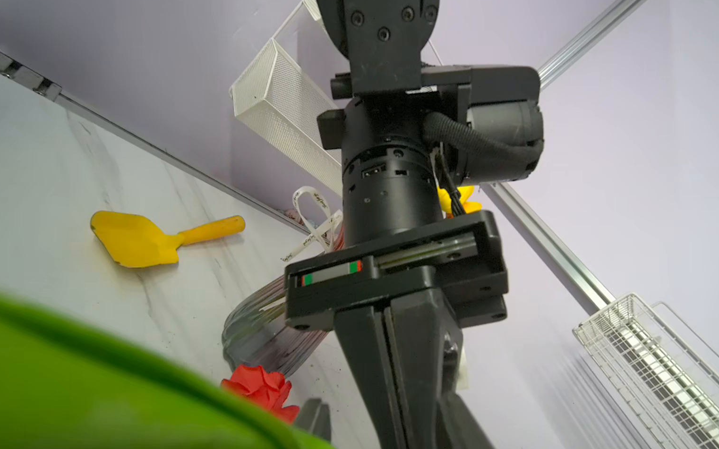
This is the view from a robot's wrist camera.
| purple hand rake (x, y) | Can't see any purple hand rake |
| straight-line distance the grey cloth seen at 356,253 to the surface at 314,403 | Not found |
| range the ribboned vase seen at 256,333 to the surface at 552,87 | 31.1 inches |
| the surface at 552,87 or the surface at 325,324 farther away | The surface at 552,87 |
